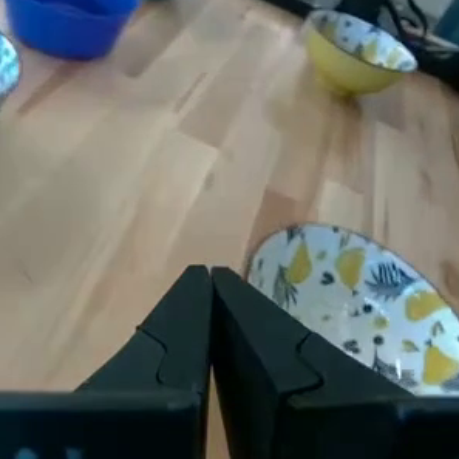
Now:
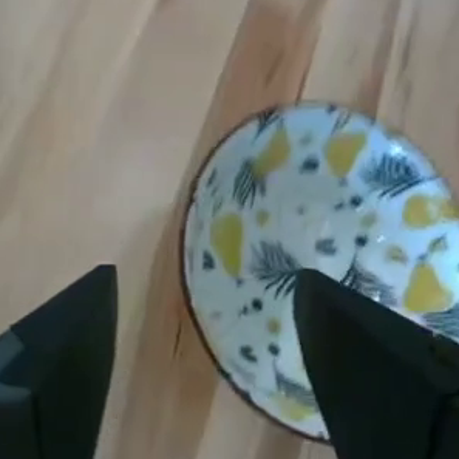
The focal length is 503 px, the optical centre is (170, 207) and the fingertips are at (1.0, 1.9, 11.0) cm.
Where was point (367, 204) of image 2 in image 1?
[376, 309]
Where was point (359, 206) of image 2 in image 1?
[370, 311]
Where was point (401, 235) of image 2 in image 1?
[407, 329]
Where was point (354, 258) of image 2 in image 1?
[376, 355]
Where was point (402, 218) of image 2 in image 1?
[405, 315]
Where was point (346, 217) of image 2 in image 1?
[362, 320]
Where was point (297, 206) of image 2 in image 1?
[323, 313]
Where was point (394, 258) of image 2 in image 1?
[408, 351]
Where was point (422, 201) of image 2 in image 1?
[416, 298]
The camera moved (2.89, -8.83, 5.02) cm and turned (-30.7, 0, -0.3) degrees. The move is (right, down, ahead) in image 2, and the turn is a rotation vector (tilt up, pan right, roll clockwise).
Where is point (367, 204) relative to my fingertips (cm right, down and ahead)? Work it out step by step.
Same point in image 1: (376, 309)
Lens distortion: small
Without the rotation = (376, 309) rotated by (30.7, 0, 0.3) degrees = (384, 33)
Shift in y = 33 - 204 = -171 px
Pixels from centre = 33 - 207 = -174 px
Depth = (focal length * move down - pixels from centre * move ahead) / shift = (503 * (-8.83) - (-174) * 5.02) / (-171) = (-4441.49 - (-873.48)) / (-171) = -3568.01 / (-171) = 20.9 cm
Right of the camera = (x - centre x) * depth / focal length = (367 - 170) * 20.9 / 503 = 8.2 cm
Down from the camera = (y - centre y) * depth / focal length = (204 - 207) * 20.9 / 503 = -0.1 cm
From the fingertips = (right, down, depth) - fingertips = (8.2, -0.1, 20.9) - (1.0, 1.9, 11.0) = (7.2, -2.0, 9.9) cm
Would the fingertips close on that exact spot? no
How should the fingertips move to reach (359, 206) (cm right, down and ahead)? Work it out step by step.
Same point in image 1: (370, 311)
Lens distortion: small
Without the rotation = (370, 311) rotated by (30.7, 0, 0.3) degrees = (377, 35)
Shift in y = 35 - 206 = -171 px
Pixels from centre = 35 - 207 = -172 px
Depth = (focal length * move down - pixels from centre * move ahead) / shift = (503 * (-8.83) - (-172) * 5.02) / (-171) = (-4441.49 - (-863.44)) / (-171) = -3578.05 / (-171) = 20.9 cm
Right of the camera = (x - centre x) * depth / focal length = (359 - 170) * 20.9 / 503 = 7.9 cm
Down from the camera = (y - centre y) * depth / focal length = (206 - 207) * 20.9 / 503 = 0.0 cm
From the fingertips = (right, down, depth) - fingertips = (7.9, 0.0, 20.9) - (1.0, 1.9, 11.0) = (6.9, -1.9, 9.9) cm
Would the fingertips close on that exact spot? no
